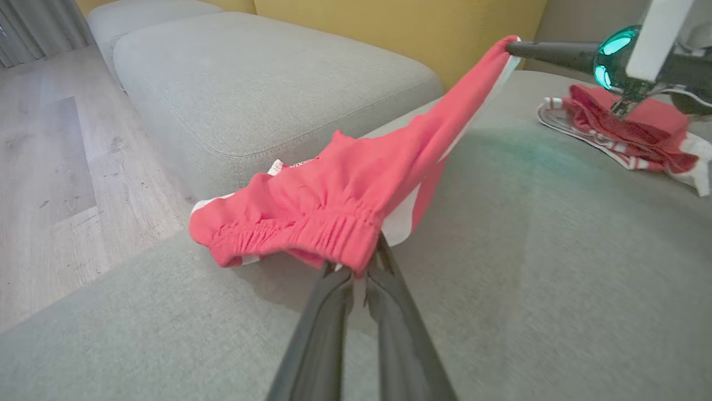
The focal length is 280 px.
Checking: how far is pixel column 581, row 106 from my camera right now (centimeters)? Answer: It's about 31.6 centimeters away.
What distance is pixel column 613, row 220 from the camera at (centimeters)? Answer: Depth: 23.3 centimeters.
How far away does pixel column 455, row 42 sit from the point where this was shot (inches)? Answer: I'd say 25.4 inches.
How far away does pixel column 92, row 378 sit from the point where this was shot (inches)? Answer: 6.3 inches from the camera.
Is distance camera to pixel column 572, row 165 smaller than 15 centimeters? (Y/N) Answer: N
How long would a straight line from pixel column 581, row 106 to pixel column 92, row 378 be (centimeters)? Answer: Approximately 51.0 centimeters.
